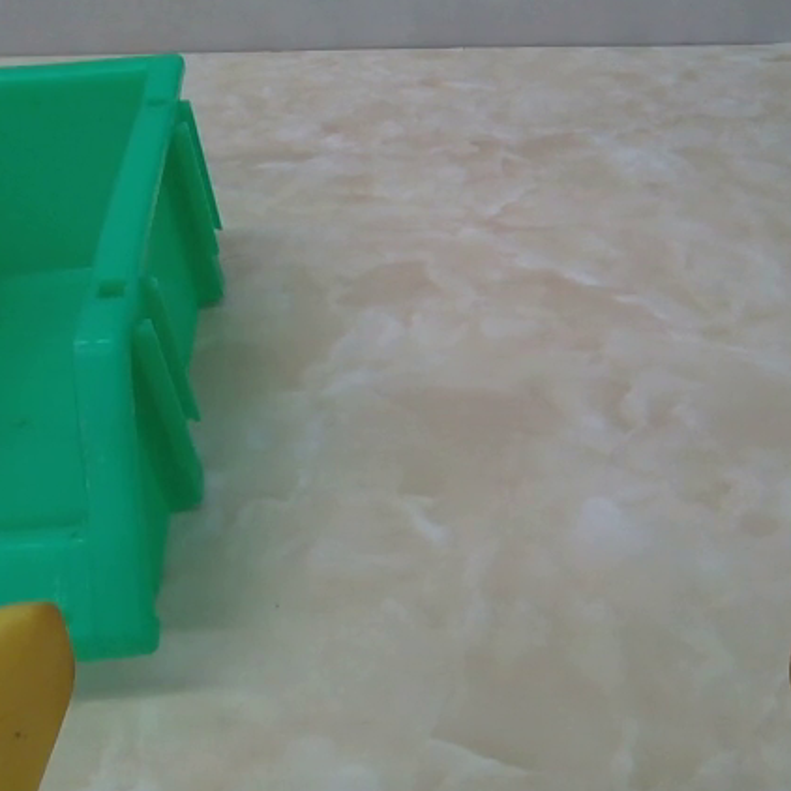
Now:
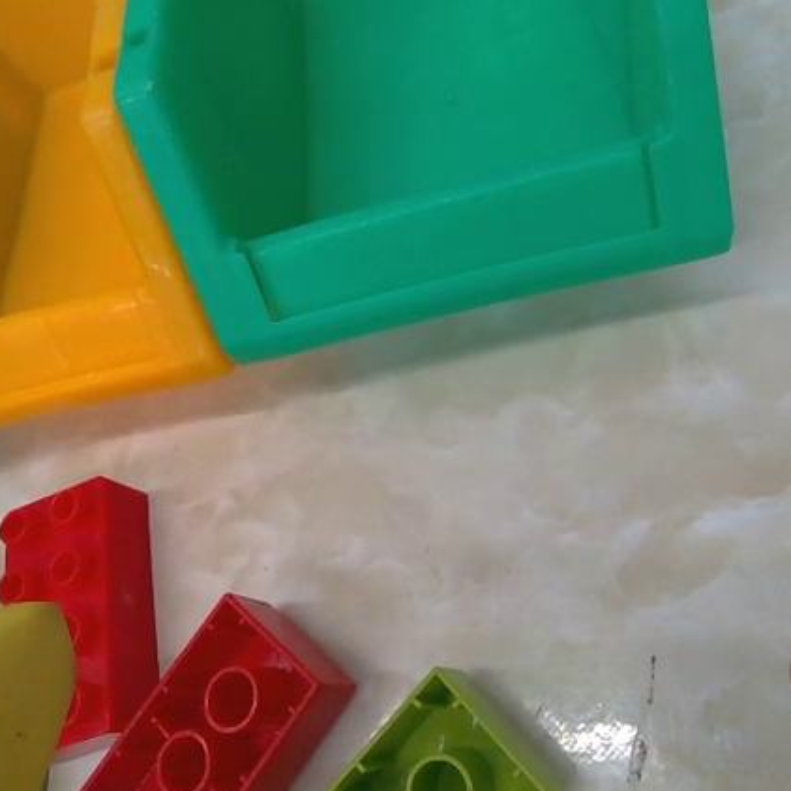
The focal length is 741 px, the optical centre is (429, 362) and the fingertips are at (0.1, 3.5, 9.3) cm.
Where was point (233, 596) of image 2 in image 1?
out of view
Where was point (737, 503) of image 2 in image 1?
out of view
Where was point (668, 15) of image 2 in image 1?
[93, 426]
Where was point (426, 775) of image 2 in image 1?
out of view
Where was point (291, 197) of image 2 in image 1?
out of view
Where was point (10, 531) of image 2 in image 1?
out of view
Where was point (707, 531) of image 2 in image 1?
out of view
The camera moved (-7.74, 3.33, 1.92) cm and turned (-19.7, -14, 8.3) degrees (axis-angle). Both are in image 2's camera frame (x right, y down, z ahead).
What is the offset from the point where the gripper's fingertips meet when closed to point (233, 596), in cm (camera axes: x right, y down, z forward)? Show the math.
Same point in image 1: out of view, so can't triangulate
Depth ≈ 16.5 cm
Right of the camera = (x − centre x) × depth ÷ focal length = (233 − 429) × 16.5 ÷ 741 = -4.4 cm
Down from the camera = (y − centre y) × depth ÷ focal length = (596 − 362) × 16.5 ÷ 741 = 5.2 cm
Offset = (right, down, depth) − fingertips = (-4.4, 5.2, 16.5) − (0.1, 3.5, 9.3) = (-4.5, 1.7, 7.2) cm
Between the fingers? no
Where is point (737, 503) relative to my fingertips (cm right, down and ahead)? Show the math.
Same point in image 1: out of view, so can't triangulate
Depth ≈ 16.0 cm
Right of the camera = (x − centre x) × depth ÷ focal length = (737 − 429) × 16.0 ÷ 741 = 6.7 cm
Down from the camera = (y − centre y) × depth ÷ focal length = (503 − 362) × 16.0 ÷ 741 = 3.0 cm
Offset = (right, down, depth) − fingertips = (6.7, 3.0, 16.0) − (0.1, 3.5, 9.3) = (6.6, -0.5, 6.7) cm
Between the fingers? no
